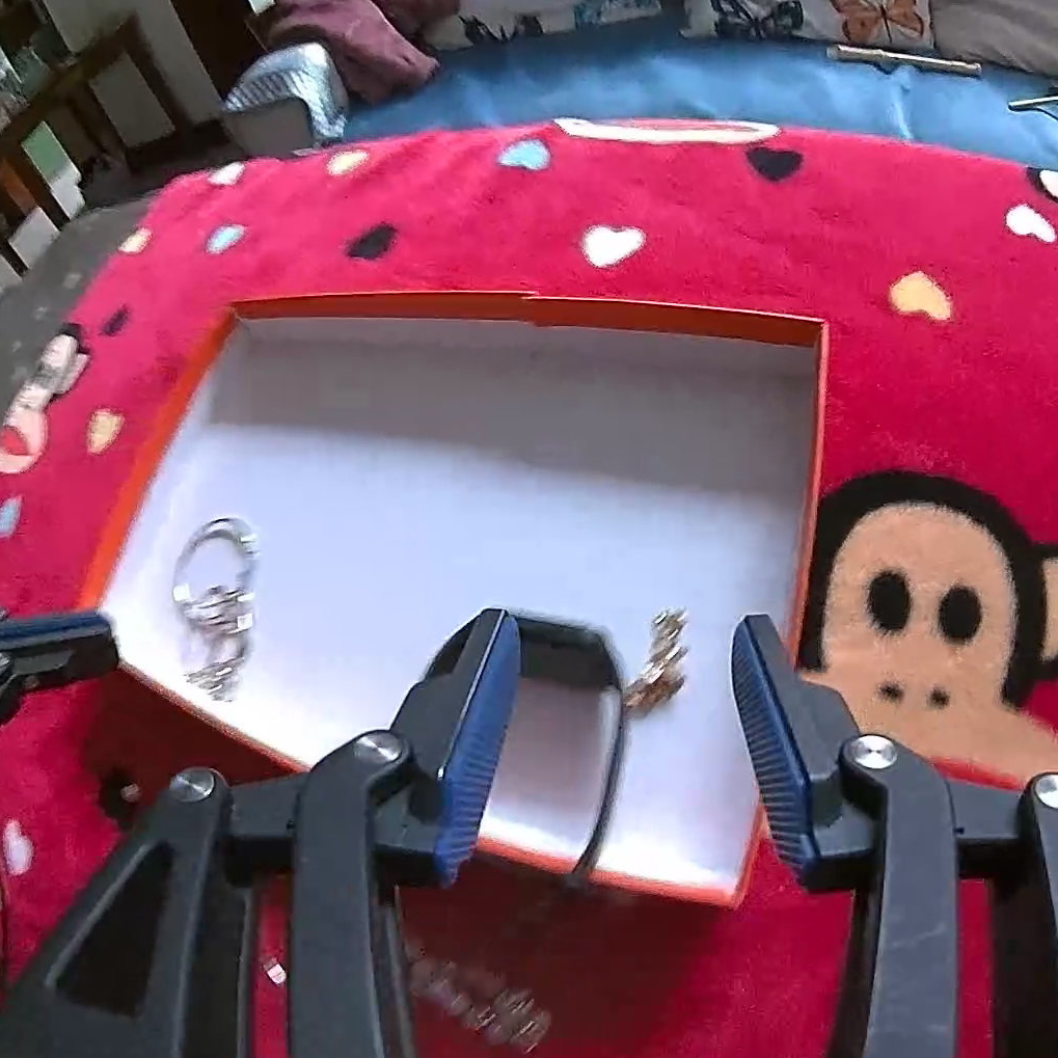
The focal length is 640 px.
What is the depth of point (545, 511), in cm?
23.0
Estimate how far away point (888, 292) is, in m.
0.263
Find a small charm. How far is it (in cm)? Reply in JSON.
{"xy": [660, 677], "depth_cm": 19.3}
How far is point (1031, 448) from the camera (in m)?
0.215
